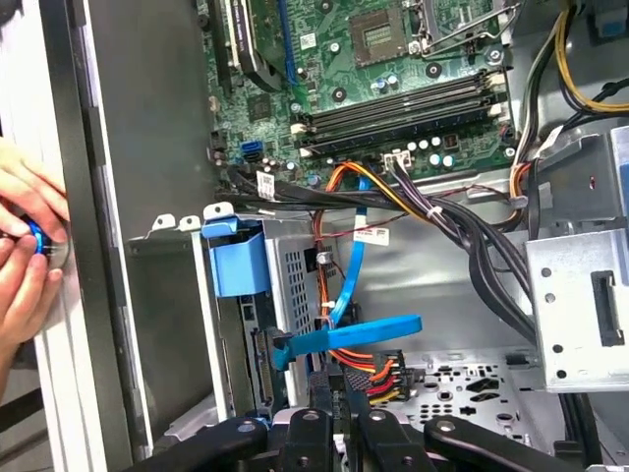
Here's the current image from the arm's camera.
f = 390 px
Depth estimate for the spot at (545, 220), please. 22.5 cm
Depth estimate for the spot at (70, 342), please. 44.8 cm
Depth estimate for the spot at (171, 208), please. 27.6 cm
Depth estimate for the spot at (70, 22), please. 20.5 cm
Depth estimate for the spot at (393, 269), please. 33.0 cm
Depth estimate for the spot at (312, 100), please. 32.9 cm
